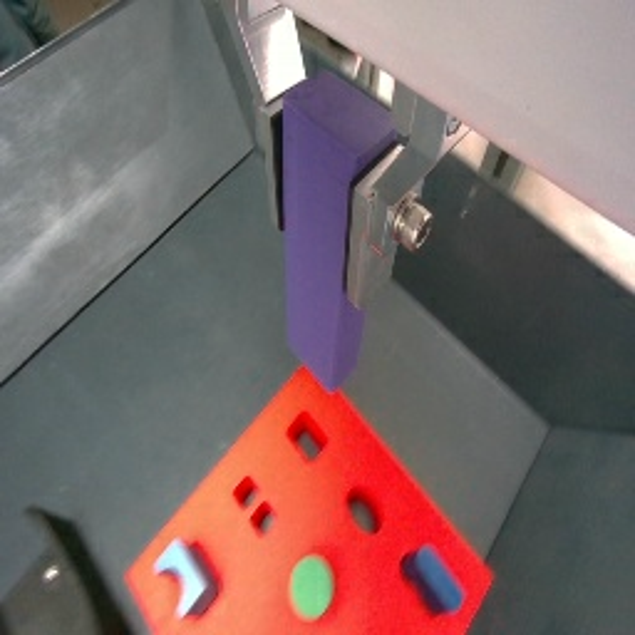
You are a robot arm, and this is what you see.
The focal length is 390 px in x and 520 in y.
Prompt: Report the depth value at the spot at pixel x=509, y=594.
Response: About 34.8 cm

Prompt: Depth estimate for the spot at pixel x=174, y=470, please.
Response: About 42.3 cm

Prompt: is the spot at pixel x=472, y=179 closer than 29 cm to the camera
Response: No

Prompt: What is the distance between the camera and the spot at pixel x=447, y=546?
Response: About 34.6 cm

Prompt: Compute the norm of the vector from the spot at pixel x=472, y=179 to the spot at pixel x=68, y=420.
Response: About 48.8 cm

